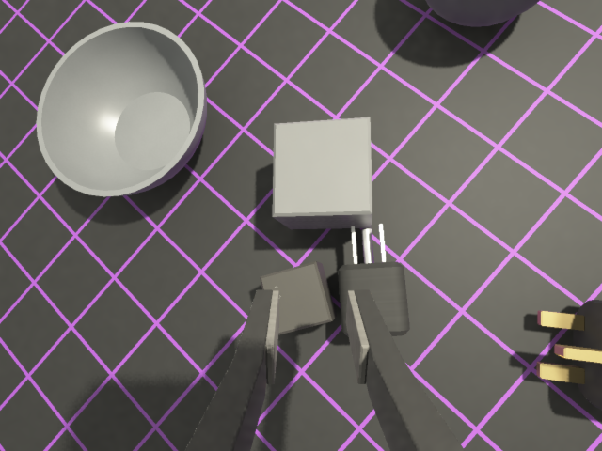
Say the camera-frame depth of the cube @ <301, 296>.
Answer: 160 mm
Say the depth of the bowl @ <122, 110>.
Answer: 218 mm
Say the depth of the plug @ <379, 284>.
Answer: 157 mm
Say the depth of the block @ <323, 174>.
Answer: 151 mm
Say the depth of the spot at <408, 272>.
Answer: 180 mm
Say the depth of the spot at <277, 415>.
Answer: 181 mm
